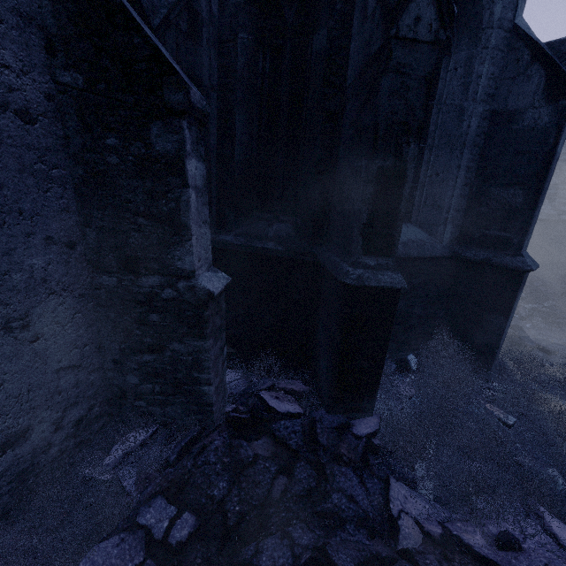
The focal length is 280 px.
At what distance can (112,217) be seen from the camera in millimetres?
2752

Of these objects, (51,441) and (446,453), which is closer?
(51,441)

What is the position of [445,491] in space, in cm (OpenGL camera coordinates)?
(177, -227, -308)

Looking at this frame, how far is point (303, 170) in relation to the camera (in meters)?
4.64

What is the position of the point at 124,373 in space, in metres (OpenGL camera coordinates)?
(-1.87, -1.07, -3.33)

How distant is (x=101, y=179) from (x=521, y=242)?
19.6ft

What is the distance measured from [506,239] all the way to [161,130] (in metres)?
5.38

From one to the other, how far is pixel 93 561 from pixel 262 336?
320 cm

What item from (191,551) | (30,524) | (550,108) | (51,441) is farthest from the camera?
(550,108)

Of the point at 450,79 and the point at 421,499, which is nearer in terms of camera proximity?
the point at 421,499

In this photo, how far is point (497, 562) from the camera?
2.29 m

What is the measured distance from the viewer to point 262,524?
8.00ft

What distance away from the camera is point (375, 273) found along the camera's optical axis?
3.20 meters

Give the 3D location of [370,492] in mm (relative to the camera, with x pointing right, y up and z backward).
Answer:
(875, -2100, -2842)

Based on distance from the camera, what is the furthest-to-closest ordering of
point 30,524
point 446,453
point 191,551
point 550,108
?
1. point 550,108
2. point 446,453
3. point 30,524
4. point 191,551

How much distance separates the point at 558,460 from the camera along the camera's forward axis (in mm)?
3537

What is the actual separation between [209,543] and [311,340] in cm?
282

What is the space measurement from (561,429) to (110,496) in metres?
5.66

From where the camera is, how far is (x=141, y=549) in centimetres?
218

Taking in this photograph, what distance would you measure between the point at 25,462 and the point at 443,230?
642 centimetres

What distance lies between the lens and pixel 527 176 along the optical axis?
445 cm

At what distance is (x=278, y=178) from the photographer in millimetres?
4879

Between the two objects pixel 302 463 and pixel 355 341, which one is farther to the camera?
pixel 355 341
